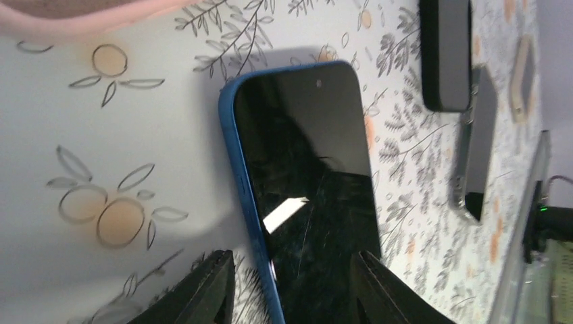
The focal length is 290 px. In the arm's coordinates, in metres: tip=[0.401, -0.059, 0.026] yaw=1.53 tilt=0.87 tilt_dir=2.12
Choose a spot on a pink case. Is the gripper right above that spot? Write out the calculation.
Pink case: pixel (40, 21)
Where the gripper would land: (274, 260)
Error right in the image ≈ -0.063 m
Error up in the image ≈ 0.064 m
Image right, in the arm's axes = (cos(yaw), sin(yaw)) = (cos(1.53), sin(1.53)) = (0.041, 0.999)
Image up, in the arm's axes = (-sin(yaw), cos(yaw)) = (-0.999, 0.041)
Move = error right × image right + error up × image up = -0.063 × (0.041, 0.999) + 0.064 × (-0.999, 0.041) = (-0.067, -0.060) m
New position = tip + move = (0.401, -0.059) + (-0.067, -0.060) = (0.334, -0.119) m
Distance to move = √((-0.067)² + (-0.060)²) = 0.090 m
Lined up (within 0.02 m)? 0.090 ≥ 0.02, so no
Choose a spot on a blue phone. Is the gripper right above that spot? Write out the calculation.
Blue phone: pixel (291, 116)
Where the gripper would land: (274, 260)
Error right in the image ≈ 0.006 m
Error up in the image ≈ 0.050 m
Image right, in the arm's axes = (cos(yaw), sin(yaw)) = (cos(1.53), sin(1.53)) = (0.041, 0.999)
Image up, in the arm's axes = (-sin(yaw), cos(yaw)) = (-0.999, 0.041)
Move = error right × image right + error up × image up = 0.006 × (0.041, 0.999) + 0.050 × (-0.999, 0.041) = (-0.050, 0.008) m
New position = tip + move = (0.401, -0.059) + (-0.050, 0.008) = (0.351, -0.051) m
Distance to move = √((-0.050)² + 0.008²) = 0.051 m
Lined up (within 0.02 m)? 0.051 ≥ 0.02, so no
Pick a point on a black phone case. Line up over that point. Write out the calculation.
Black phone case: pixel (444, 13)
Where the gripper would land: (274, 260)
Error right in the image ≈ 0.160 m
Error up in the image ≈ 0.141 m
Image right, in the arm's axes = (cos(yaw), sin(yaw)) = (cos(1.53), sin(1.53)) = (0.041, 0.999)
Image up, in the arm's axes = (-sin(yaw), cos(yaw)) = (-0.999, 0.041)
Move = error right × image right + error up × image up = 0.160 × (0.041, 0.999) + 0.141 × (-0.999, 0.041) = (-0.134, 0.166) m
New position = tip + move = (0.401, -0.059) + (-0.134, 0.166) = (0.267, 0.107) m
Distance to move = √((-0.134)² + 0.166²) = 0.213 m
Lined up before moving (within 0.02 m)? 0.213 ≥ 0.02, so no
